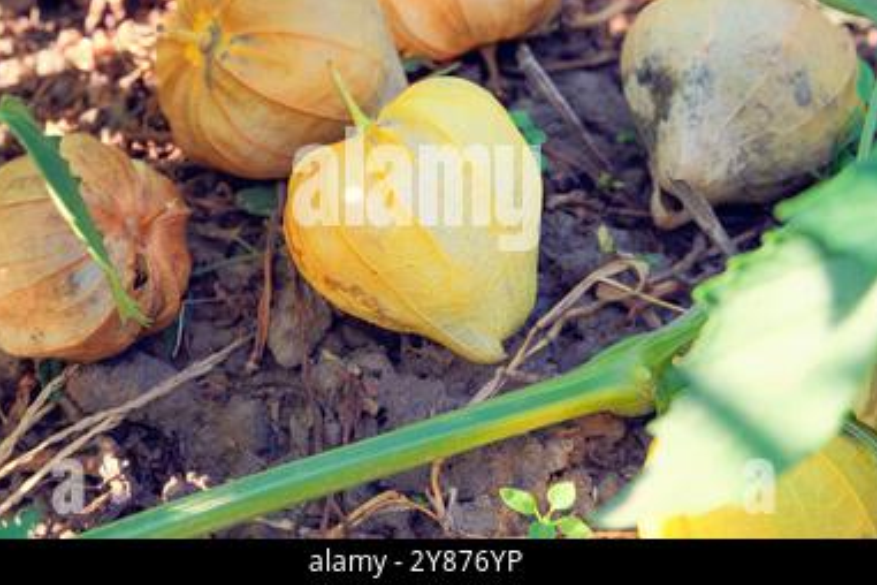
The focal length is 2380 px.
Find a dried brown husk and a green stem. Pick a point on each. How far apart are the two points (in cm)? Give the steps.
Dried brown husk: pixel (56, 268), depth ≈ 35.2 cm
Green stem: pixel (424, 441), depth ≈ 31.9 cm
Difference in the image plane ≈ 5.9 cm
Depth difference = 35.2 - 31.9 = 3.3 cm
Straight-line distance = sqrt(difference in the image plane^2 + depth difference^2) = sqrt(5.9^2 + 3.3^2) = 6.8 cm
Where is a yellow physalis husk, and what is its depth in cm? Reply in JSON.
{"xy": [417, 238], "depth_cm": 34.3}
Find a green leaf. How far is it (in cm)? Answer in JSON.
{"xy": [765, 374], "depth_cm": 26.2}
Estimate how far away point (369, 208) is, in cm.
34.3
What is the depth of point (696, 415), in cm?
26.4
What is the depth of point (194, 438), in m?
0.36
